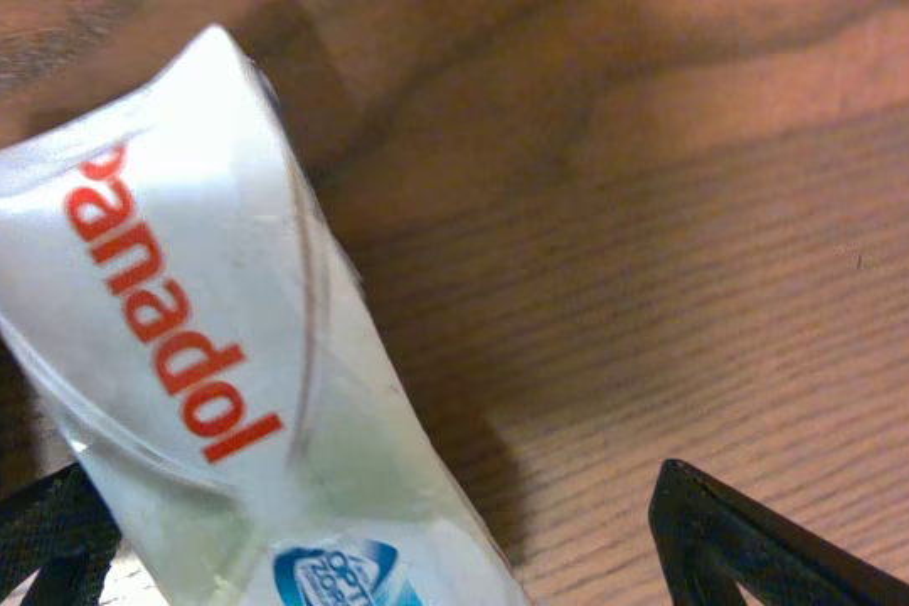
Operator: Find the gripper displacement, left-right and up-down in the camera view, that aligns it with the white box @ 202,337.
A: right: 2.5 centimetres; down: 3.4 centimetres B: right: 2.5 centimetres; up: 3.4 centimetres C: left: 2.5 centimetres; down: 3.4 centimetres D: left: 2.5 centimetres; up: 3.4 centimetres
Robot: D
